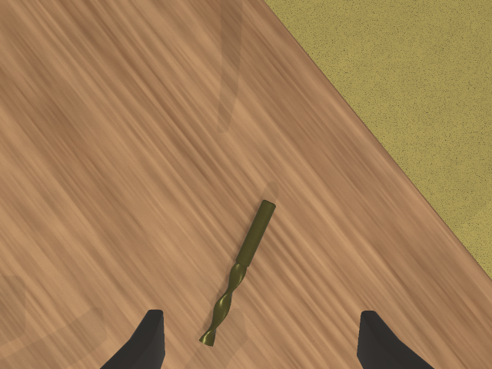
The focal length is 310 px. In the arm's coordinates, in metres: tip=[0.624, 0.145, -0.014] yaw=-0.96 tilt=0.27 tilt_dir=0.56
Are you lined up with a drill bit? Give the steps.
Drill bit: at (240, 268)
Where the gripper would land: (252, 285)
Offset right in the image ≈ -0.009 m
Offset up in the image ≈ 0.013 m
Image right, in the arm's axes = (cos(yaw), sin(yaw)) = (cos(-0.96), sin(-0.96)) = (0.574, -0.819)
Image up, in the arm's axes = (-sin(yaw), cos(yaw)) = (0.819, 0.574)
Move = offset right * image right + offset up * image up = -0.009 * (0.574, -0.819) + 0.013 * (0.819, 0.574) = (0.005, 0.015) m
Target = tip + move = (0.624, 0.145) + (0.005, 0.015) = (0.629, 0.160) m
Distance to move = sqrt(0.005^2 + 0.015^2) = 0.016 m
Lined up (within 0.02 m)? 0.016 < 0.02, so yes
